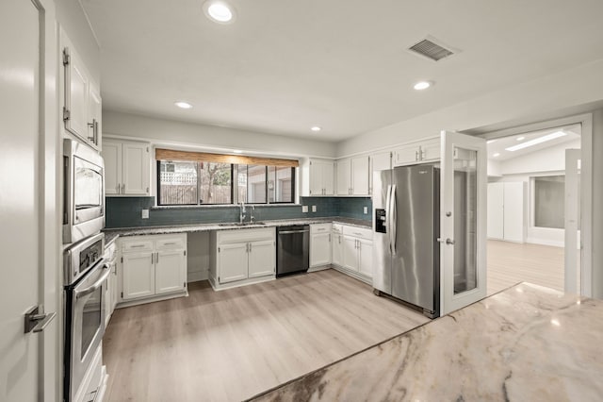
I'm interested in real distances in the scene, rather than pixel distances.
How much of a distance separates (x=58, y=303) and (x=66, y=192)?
491 mm

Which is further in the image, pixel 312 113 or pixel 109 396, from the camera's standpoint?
pixel 312 113

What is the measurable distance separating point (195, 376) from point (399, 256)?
257cm

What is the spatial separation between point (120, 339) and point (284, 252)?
7.90 feet

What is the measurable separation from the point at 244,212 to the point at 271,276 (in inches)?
48.9

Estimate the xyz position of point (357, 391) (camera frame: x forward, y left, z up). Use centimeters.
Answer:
(62, -14, -47)

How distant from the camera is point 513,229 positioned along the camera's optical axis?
7773 millimetres

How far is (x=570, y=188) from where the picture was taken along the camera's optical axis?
287cm

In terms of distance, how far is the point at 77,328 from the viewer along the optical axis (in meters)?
1.23

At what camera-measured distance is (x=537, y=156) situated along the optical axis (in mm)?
7344

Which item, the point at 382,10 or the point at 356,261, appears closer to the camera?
the point at 382,10

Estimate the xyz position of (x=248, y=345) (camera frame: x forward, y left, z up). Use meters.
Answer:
(2.36, 0.51, -1.37)

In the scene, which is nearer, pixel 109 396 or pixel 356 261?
pixel 109 396

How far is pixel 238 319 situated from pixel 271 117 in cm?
269

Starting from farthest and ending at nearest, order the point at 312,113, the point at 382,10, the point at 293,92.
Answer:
the point at 312,113, the point at 293,92, the point at 382,10

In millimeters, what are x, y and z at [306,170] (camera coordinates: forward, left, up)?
(4965, -103, 612)

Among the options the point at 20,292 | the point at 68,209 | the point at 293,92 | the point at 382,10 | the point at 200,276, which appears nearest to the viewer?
the point at 20,292

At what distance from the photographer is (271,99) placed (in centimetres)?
295

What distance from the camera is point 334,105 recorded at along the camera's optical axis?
125 inches

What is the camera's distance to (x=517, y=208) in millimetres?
7703

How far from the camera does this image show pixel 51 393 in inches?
39.4

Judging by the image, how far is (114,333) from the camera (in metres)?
2.53

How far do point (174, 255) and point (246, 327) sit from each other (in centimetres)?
150
